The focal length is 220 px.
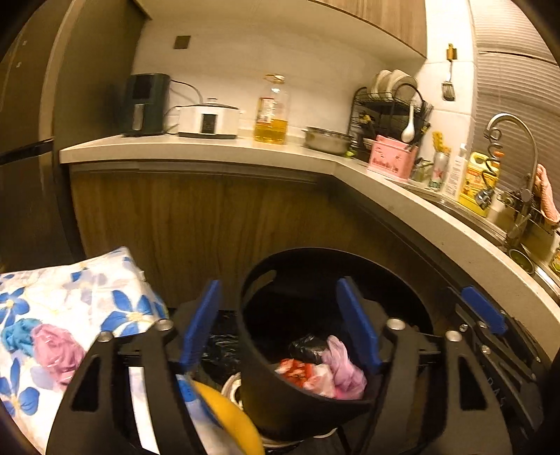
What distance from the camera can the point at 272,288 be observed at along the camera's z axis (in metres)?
0.292

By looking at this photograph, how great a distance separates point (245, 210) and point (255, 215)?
39 mm

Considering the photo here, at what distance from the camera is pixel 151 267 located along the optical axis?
72.3 cm

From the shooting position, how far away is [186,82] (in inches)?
34.32

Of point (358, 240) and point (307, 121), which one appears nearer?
point (358, 240)

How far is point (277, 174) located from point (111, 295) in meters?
0.568

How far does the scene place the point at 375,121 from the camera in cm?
109.0

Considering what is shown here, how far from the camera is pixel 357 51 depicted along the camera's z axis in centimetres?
93.9

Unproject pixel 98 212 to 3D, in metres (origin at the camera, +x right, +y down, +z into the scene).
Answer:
(-0.647, -0.059, 0.577)

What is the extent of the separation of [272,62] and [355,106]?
1.821 ft

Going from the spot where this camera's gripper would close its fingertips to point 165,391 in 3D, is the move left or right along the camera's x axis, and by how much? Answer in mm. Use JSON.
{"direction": "left", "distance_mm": 33}

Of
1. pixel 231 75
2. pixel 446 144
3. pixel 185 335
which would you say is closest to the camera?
pixel 185 335

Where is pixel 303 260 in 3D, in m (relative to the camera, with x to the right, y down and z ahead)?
(0.035, 0.044, 0.302)

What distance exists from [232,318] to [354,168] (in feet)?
2.333

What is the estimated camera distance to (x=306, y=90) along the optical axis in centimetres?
103.4

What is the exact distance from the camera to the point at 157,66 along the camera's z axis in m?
0.779

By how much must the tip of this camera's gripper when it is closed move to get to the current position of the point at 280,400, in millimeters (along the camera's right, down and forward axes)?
(2, 112, 12)

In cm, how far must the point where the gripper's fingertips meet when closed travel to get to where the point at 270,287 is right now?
16.5

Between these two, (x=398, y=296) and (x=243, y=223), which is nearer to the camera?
(x=398, y=296)

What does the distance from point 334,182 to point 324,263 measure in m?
0.462

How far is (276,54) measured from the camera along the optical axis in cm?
90.3

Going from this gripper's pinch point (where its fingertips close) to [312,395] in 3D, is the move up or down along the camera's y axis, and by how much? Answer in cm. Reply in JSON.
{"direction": "down", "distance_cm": 7.8}

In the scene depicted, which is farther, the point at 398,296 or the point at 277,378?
the point at 398,296

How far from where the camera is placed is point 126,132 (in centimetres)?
70.4

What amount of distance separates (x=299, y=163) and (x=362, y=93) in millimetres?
833

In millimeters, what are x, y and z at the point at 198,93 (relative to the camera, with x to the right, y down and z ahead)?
(-421, -709, 915)

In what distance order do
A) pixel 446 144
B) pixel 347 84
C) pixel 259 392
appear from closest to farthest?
pixel 259 392 → pixel 446 144 → pixel 347 84
